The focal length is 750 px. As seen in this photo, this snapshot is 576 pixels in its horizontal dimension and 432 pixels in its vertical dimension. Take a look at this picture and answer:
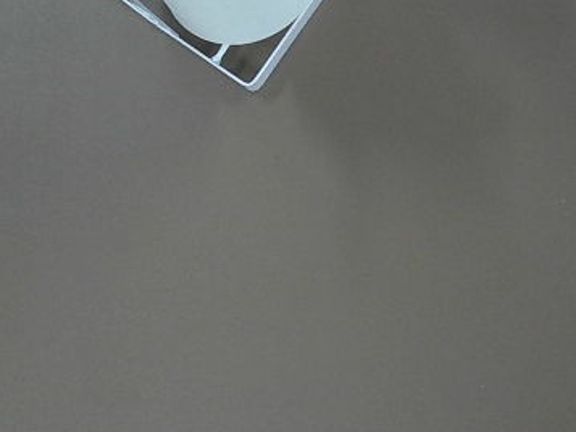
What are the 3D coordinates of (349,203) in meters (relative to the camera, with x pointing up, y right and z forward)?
(0.006, 0.033, 0.401)

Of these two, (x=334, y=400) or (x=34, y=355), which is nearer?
(x=334, y=400)

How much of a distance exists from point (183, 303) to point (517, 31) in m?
0.232

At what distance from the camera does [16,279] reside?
429mm

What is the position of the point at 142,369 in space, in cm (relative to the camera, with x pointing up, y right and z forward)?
(-8.2, -7.7, 41.6)

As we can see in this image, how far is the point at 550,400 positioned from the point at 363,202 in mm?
138

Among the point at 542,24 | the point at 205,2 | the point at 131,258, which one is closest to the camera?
the point at 205,2

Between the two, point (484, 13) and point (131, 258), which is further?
point (131, 258)

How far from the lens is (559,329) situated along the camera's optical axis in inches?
14.99

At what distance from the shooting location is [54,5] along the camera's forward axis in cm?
43.2

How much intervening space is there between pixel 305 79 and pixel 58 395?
0.217m

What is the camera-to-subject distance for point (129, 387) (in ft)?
1.367

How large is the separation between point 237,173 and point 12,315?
147mm

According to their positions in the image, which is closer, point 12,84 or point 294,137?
point 294,137

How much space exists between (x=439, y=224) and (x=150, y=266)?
6.20 inches

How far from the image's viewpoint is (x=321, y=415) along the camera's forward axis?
0.399 metres

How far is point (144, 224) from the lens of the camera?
0.419m

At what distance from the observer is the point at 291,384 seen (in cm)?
40.2

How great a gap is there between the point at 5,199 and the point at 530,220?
0.944 feet

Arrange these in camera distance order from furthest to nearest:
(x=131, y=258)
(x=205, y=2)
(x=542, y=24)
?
(x=131, y=258), (x=542, y=24), (x=205, y=2)

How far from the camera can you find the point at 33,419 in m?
0.425

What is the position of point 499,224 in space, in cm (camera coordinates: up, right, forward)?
(-0.5, 11.0, 38.7)

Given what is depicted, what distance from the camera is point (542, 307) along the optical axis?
383mm
